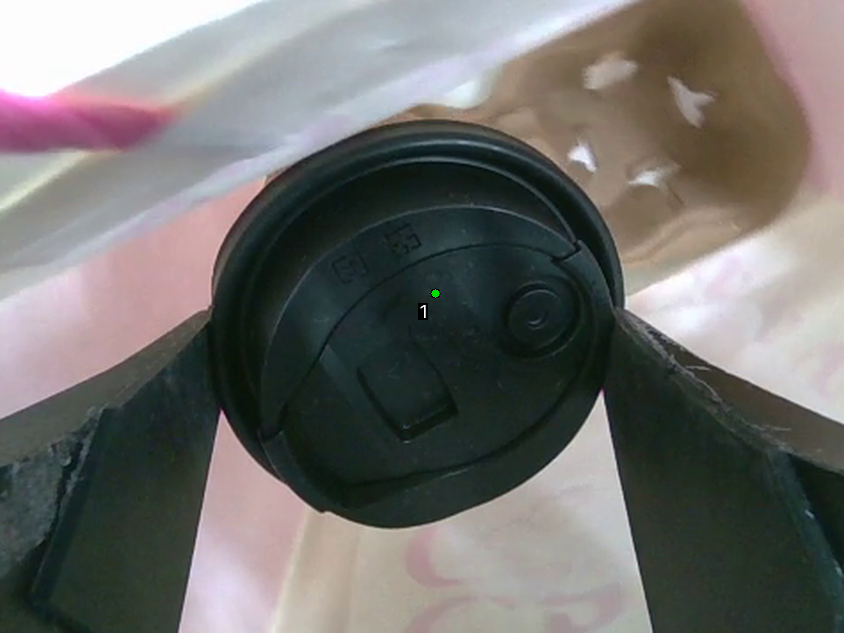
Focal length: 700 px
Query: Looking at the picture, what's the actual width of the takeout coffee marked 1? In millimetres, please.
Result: Approximately 87 millimetres
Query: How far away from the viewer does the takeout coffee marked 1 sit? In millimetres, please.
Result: Approximately 133 millimetres
